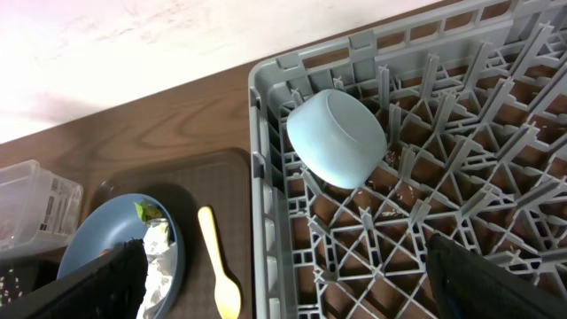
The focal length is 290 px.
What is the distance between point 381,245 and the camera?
331mm

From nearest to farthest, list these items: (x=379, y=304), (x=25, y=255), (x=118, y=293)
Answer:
(x=118, y=293) → (x=379, y=304) → (x=25, y=255)

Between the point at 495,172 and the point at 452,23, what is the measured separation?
184 mm

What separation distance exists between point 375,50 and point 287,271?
29.2 centimetres

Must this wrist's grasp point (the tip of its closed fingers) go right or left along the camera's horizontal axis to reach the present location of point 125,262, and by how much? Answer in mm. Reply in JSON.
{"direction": "left", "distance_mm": 45}

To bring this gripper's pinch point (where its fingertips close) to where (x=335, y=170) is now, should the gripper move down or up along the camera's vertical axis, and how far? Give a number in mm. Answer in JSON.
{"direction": "up", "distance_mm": 22}

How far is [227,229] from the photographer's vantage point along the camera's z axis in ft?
1.336

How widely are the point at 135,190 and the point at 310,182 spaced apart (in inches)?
12.25

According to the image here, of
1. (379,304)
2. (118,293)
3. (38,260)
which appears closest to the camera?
(118,293)

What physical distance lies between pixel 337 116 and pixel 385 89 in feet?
0.354

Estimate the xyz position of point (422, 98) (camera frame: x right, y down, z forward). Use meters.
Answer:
(0.186, -0.078, 0.377)

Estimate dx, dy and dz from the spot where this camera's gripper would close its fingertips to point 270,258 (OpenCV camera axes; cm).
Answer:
(-1.0, 7.0, 20.6)

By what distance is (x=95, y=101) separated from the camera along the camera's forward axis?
58.2 cm

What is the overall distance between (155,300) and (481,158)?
42.6cm

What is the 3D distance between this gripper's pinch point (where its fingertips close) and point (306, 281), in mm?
274

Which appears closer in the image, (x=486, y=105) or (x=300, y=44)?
(x=486, y=105)

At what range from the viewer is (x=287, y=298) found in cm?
31.3

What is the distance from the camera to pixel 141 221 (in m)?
0.445

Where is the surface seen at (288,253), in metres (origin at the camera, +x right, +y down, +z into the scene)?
(0.009, 0.115, 0.344)

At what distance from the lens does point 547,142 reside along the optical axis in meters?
0.315

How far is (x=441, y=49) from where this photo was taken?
36.2cm

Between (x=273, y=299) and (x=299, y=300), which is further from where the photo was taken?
(x=299, y=300)

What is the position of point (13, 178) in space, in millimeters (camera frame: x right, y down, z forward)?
(-439, 34, 468)

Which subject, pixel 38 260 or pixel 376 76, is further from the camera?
pixel 38 260

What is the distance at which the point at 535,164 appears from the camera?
0.311m

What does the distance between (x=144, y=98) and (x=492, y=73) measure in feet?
1.926

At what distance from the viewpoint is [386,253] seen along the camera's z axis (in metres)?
0.326
